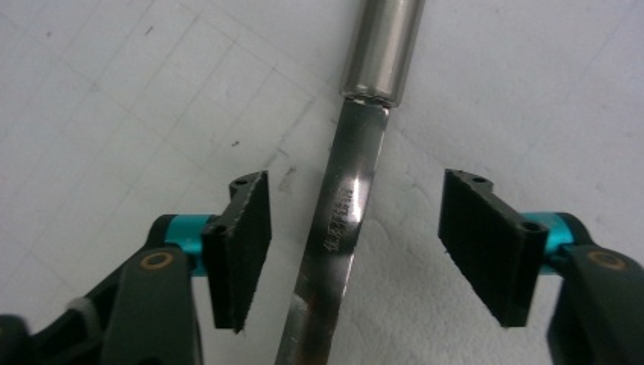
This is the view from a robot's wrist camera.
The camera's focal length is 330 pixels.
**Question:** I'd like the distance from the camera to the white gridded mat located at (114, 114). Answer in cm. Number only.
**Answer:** 13.2

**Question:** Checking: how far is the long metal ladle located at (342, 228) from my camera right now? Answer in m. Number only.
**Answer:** 0.112

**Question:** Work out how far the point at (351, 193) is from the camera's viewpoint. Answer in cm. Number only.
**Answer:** 11.3

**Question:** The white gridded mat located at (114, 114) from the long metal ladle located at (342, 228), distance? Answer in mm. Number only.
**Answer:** 102

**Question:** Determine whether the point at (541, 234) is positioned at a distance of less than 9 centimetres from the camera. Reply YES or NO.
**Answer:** YES

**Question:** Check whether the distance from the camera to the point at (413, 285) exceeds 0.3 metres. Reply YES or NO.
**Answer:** NO

